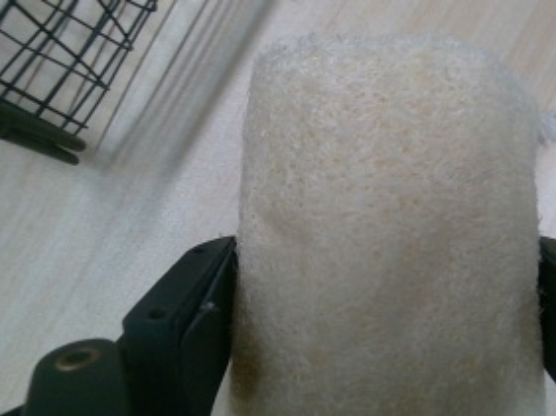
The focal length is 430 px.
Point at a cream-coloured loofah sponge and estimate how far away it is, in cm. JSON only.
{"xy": [391, 257], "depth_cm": 7.2}
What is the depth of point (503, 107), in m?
0.08
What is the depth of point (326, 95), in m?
0.07
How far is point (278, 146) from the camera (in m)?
0.08
